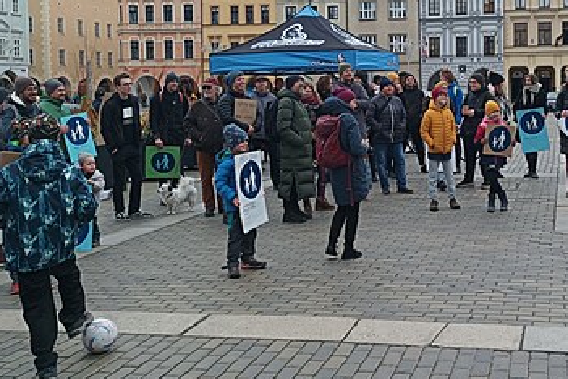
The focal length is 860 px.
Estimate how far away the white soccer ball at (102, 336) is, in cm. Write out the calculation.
Opposite edges: (81, 335), (118, 335)
True span ≈ 25.6 cm
Span in pixels = 118 − 81 = 37 px
Depth = focal length × true span ÷ span in pixels = 860 × 25.6 ÷ 37 = 595.0 cm
